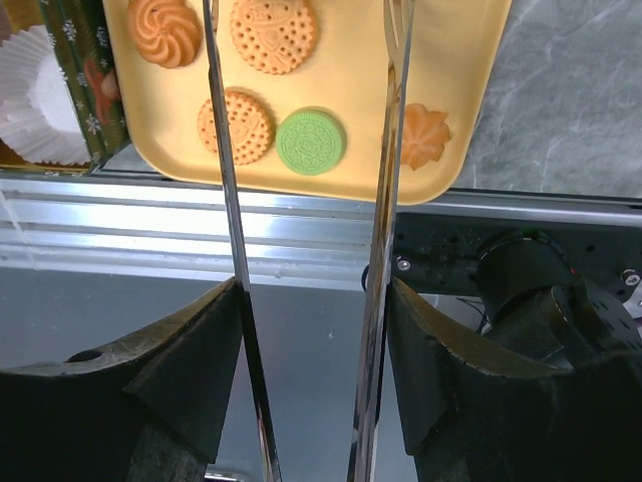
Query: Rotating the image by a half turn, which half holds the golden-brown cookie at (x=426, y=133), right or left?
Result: left
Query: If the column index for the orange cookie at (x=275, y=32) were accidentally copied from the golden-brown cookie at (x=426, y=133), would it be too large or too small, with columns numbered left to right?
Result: too large
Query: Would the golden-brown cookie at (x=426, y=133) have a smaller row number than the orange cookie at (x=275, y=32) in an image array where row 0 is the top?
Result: no
